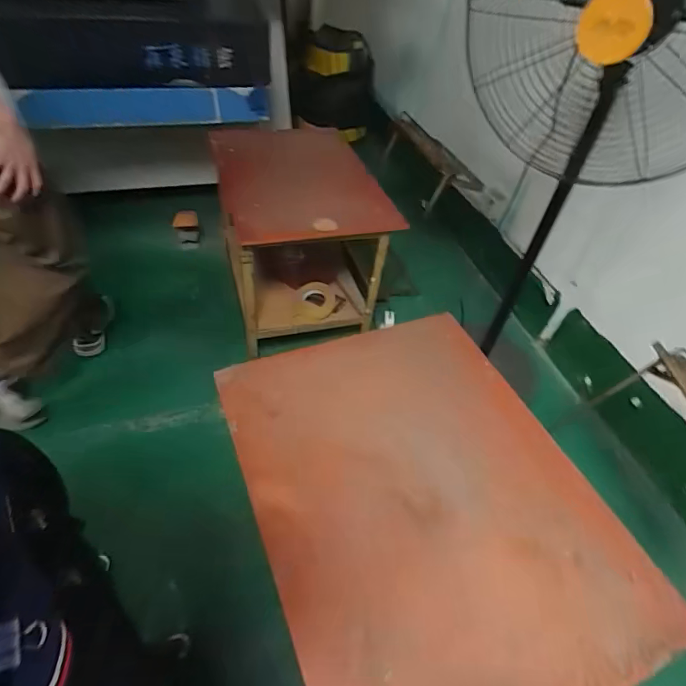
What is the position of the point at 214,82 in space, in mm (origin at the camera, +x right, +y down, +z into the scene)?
(-410, -836, 1396)

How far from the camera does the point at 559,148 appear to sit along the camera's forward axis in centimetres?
95.9

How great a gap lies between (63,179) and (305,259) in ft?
3.068

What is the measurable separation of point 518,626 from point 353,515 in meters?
0.248

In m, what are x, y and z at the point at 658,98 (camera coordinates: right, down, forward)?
(0.555, -0.430, 0.768)

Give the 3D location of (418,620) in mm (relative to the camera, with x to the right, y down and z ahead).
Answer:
(97, 355, 558)

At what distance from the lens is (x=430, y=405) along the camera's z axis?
77.4cm

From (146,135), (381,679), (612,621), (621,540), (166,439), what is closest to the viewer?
(381,679)

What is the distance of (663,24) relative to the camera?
2.505 feet

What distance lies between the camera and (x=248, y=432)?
0.727 metres

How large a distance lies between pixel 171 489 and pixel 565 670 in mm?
870

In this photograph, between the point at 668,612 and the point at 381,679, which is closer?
the point at 381,679

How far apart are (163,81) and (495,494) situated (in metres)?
1.479

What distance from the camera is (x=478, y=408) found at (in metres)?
0.796

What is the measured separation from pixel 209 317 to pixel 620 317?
57.43 inches

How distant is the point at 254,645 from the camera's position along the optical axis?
0.936 m

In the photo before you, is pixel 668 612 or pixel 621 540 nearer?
pixel 668 612

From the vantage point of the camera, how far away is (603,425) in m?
1.484

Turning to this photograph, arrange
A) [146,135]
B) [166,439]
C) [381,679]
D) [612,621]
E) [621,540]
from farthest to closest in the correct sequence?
1. [146,135]
2. [166,439]
3. [621,540]
4. [612,621]
5. [381,679]

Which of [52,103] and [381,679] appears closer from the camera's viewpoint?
[381,679]

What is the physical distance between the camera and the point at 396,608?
569 millimetres

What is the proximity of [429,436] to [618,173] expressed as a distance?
0.663m

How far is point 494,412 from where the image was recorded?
79.8 centimetres
